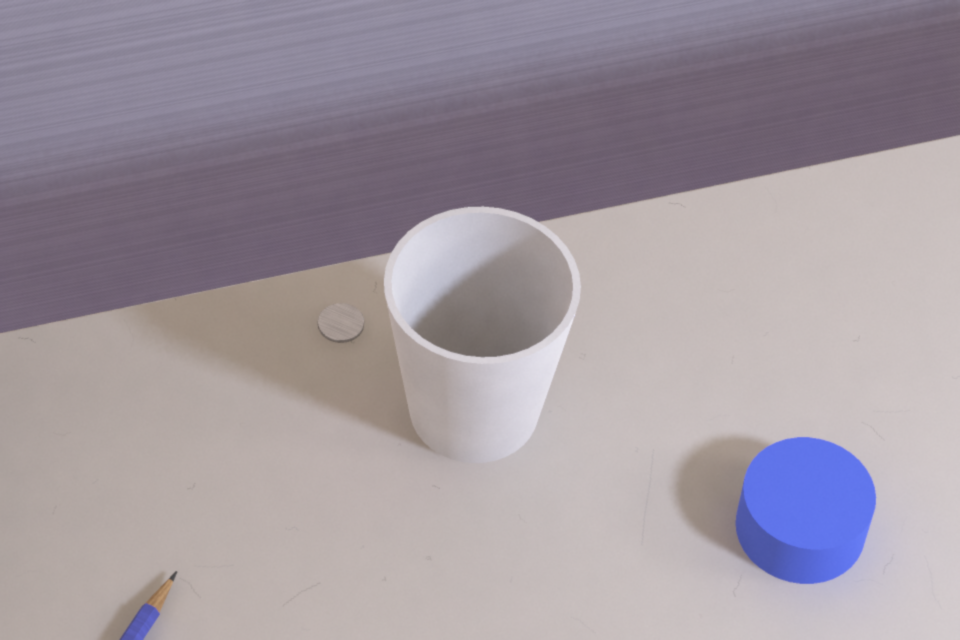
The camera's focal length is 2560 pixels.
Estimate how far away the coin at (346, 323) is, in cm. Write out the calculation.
Actual span ≈ 1.9 cm
Edges: (318, 323), (363, 323)
Span in the image = 363 − 318 = 45 px
Depth = focal length × actual span / span in the image = 2560 × 1.9 / 45 = 108.1 cm
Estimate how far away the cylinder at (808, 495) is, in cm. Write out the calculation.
Actual span ≈ 5.9 cm
Edges: (784, 579), (825, 440)
Span in the image = √((825 − 784)² + (579 − 440)²) = 145 px
Depth = focal length × actual span / span in the image = 2560 × 5.9 / 145 = 104.2 cm
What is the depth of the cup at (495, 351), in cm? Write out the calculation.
Actual span ≈ 10.5 cm
Edges: (466, 207), (515, 451)
Span in the image = √((515 − 466)² + (451 − 207)²) = 249 px
Depth = focal length × actual span / span in the image = 2560 × 10.5 / 249 = 108.0 cm
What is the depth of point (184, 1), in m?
1.438
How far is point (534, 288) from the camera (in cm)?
103.4
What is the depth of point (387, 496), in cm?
103.8
